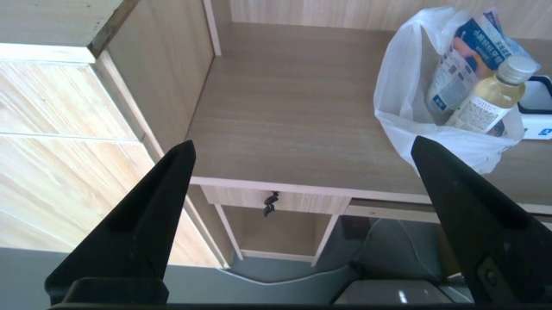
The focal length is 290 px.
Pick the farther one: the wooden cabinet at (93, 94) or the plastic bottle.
the plastic bottle

